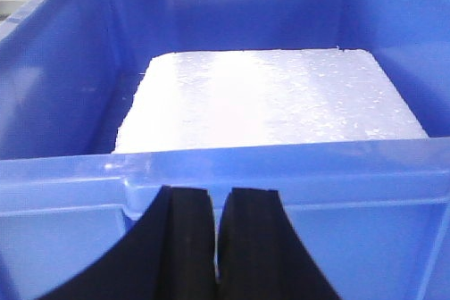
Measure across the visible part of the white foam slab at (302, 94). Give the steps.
Real span: about 23.7 cm
Opposite edges: (132, 104), (396, 90)
Span in the image = sqrt((396 - 132)^2 + (104 - 90)^2) = 264 px
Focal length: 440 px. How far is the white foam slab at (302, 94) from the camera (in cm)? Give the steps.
Distance from the camera = focal length * real span / span in the image = 440 * 23.7 / 264 = 39.5 cm
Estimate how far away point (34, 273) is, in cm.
19.8
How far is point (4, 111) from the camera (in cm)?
27.4
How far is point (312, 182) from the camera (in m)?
0.151
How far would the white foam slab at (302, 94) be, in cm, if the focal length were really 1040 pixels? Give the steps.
Distance from the camera = focal length * real span / span in the image = 1040 * 23.7 / 264 = 93.4 cm
